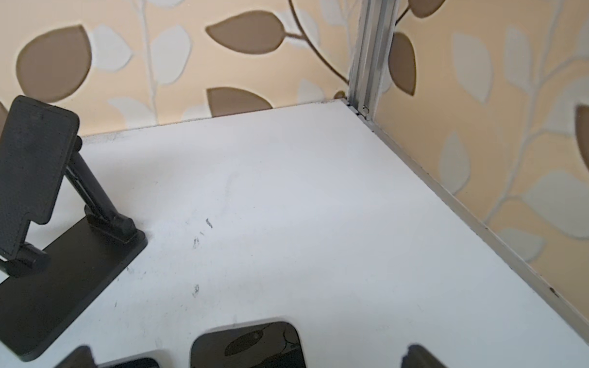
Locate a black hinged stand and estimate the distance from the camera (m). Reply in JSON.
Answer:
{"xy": [35, 176], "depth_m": 0.185}

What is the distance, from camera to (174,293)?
24.1 centimetres

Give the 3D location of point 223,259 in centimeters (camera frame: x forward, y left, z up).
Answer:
(26.9, 6.1, -5.9)

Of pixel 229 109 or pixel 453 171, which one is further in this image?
pixel 229 109

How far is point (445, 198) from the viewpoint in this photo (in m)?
0.43

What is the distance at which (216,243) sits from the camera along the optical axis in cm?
28.1

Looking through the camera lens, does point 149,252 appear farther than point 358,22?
No

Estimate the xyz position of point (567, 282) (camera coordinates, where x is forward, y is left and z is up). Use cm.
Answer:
(32.5, -23.5, -8.1)

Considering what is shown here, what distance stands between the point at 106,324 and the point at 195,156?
0.20 metres

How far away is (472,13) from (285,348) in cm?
35.9

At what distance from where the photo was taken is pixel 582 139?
29.5 cm

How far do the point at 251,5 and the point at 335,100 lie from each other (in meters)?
0.17

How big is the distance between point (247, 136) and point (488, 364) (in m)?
0.31

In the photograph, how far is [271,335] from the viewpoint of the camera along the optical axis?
214mm

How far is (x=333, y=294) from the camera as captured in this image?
253 mm

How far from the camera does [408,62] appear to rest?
1.535ft

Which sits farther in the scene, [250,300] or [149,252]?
[149,252]

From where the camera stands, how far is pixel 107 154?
1.229 feet
